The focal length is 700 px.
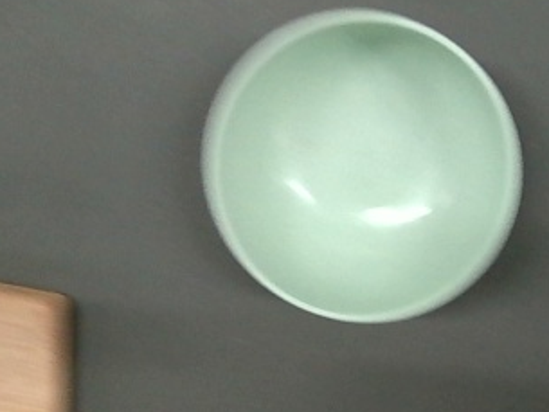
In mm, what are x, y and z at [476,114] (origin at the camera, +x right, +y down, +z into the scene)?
(88, -40, 303)

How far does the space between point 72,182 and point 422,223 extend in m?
0.19

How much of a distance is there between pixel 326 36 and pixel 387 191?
85 millimetres

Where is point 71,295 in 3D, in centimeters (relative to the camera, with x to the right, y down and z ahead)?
(-11.4, 5.2, 40.5)

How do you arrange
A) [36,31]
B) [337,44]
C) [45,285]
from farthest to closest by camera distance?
[45,285] → [36,31] → [337,44]

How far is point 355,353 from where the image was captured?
0.38 metres

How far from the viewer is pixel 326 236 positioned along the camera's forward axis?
0.35 m

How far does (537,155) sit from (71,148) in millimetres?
242

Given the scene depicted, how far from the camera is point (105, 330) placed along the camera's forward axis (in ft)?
1.33

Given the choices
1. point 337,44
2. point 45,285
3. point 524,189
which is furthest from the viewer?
point 45,285

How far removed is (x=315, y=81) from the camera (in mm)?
338

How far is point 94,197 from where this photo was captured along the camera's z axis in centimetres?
39.0

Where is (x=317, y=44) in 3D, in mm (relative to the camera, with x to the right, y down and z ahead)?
(20, -70, 313)

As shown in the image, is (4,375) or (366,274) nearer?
(366,274)

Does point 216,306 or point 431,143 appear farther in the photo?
point 216,306

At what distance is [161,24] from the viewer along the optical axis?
36.4cm

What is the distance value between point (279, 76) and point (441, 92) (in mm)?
75

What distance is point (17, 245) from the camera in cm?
40.6

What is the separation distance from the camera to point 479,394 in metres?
0.37

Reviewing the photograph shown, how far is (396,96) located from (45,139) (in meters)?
0.19

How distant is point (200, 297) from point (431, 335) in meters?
0.13

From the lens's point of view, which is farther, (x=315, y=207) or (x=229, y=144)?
(x=315, y=207)

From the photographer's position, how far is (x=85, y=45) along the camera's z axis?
37.5cm
